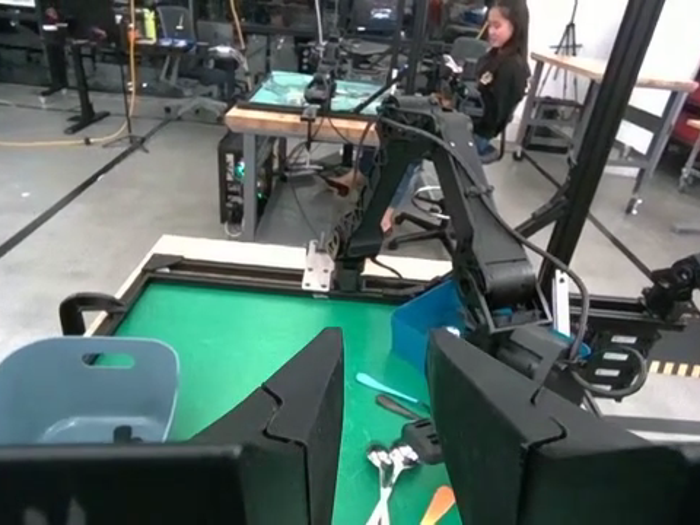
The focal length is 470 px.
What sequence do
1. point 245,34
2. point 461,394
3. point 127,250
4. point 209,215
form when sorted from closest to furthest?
point 461,394 < point 127,250 < point 209,215 < point 245,34

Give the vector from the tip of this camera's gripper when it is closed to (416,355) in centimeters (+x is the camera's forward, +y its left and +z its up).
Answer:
(60.6, -9.2, -12.0)

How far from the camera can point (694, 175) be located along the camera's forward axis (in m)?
4.459

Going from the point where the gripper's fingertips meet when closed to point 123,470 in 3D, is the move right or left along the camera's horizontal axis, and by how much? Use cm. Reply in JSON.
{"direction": "left", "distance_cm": 2.5}

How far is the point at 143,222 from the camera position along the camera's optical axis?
9.033 ft

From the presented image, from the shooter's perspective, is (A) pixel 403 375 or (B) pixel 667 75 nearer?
(A) pixel 403 375

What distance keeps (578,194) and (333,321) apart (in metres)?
0.449

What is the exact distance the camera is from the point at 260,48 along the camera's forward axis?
14.361ft

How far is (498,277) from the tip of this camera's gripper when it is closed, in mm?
381

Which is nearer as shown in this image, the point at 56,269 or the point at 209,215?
the point at 56,269

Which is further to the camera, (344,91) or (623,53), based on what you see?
(344,91)

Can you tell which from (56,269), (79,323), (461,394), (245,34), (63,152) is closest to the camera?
(461,394)

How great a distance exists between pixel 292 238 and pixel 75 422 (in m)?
1.863

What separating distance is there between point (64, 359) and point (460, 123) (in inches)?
20.91

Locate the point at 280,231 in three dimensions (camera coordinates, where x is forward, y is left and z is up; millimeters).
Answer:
(2468, 362, 163)

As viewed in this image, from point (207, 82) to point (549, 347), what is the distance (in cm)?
477.3

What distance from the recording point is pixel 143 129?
165.27 inches

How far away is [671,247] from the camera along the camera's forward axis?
328.6cm

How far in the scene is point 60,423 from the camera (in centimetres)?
55.4

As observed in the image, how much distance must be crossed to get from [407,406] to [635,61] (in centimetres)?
57.8

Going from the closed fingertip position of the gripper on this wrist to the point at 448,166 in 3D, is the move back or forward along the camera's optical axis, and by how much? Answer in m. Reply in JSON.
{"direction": "forward", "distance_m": 0.426}

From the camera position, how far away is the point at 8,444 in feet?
1.596

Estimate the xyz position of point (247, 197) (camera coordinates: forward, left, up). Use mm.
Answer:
(2246, 490, 309)

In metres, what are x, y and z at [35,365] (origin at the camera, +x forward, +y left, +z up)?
(0.519, 0.354, -0.116)

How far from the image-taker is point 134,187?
316.6 cm

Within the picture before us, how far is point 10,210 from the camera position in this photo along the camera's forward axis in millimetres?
2694

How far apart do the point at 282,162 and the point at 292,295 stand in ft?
7.724
